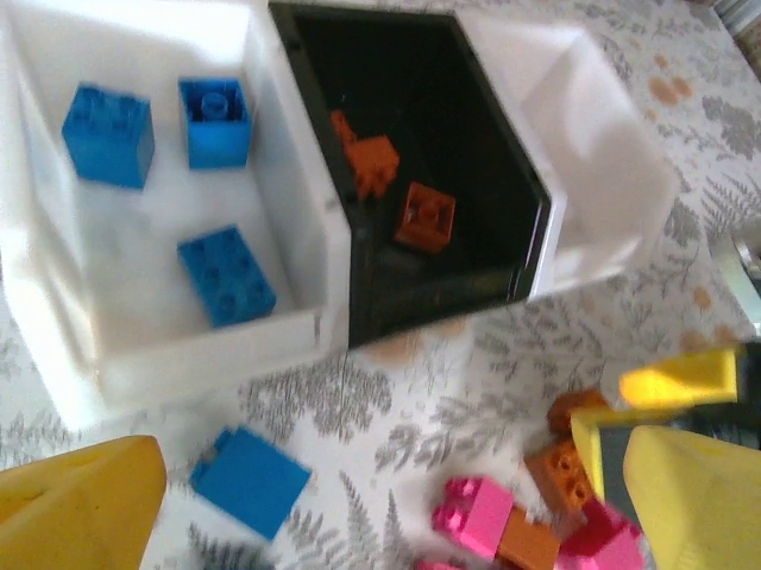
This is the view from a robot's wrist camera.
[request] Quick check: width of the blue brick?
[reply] approx. 0.042m
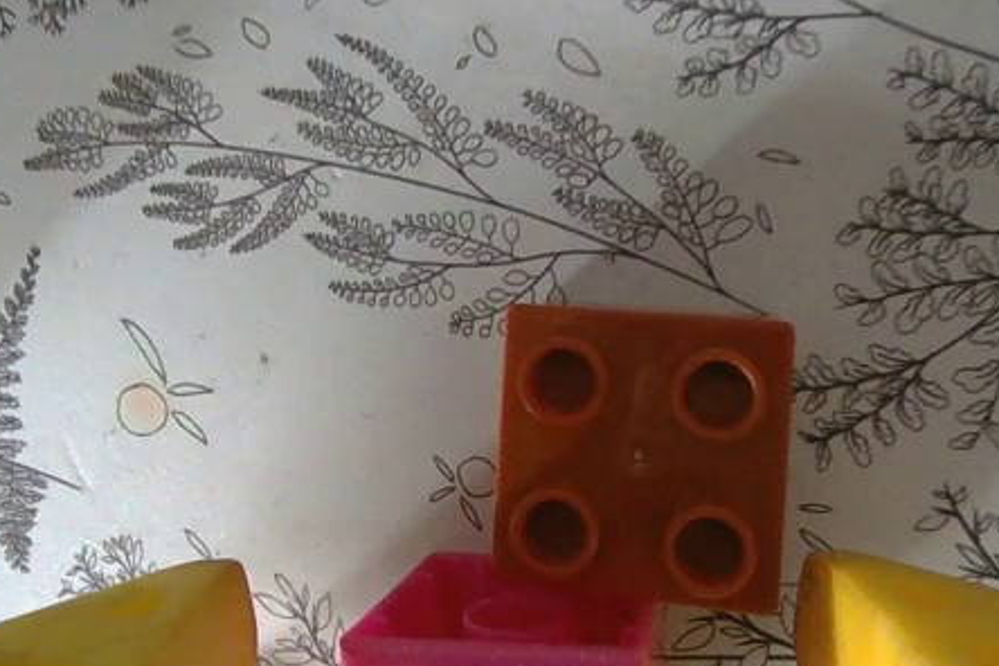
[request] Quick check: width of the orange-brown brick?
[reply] approx. 0.031m
